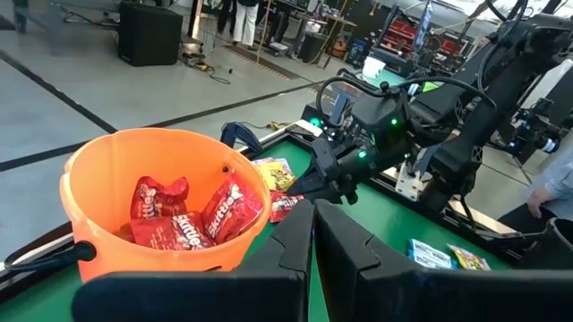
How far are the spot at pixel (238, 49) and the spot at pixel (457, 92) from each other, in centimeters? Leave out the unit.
530

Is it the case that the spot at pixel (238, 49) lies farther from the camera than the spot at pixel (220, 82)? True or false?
true

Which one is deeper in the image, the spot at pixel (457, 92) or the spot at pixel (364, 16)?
spot at pixel (364, 16)

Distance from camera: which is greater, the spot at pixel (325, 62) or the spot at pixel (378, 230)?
spot at pixel (325, 62)

